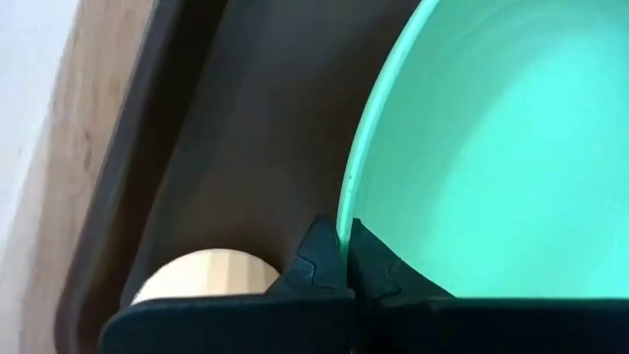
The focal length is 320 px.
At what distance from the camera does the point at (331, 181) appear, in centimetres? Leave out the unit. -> 17.8
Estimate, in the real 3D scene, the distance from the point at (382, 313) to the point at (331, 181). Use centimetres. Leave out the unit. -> 12.4
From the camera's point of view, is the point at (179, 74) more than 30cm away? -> no
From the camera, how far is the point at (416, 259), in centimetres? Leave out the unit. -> 14.5
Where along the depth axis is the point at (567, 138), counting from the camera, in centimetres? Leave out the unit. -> 15.8
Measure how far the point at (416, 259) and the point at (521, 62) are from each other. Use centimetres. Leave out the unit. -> 9.8
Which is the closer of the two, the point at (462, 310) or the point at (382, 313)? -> point at (462, 310)
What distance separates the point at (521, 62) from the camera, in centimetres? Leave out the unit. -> 13.7
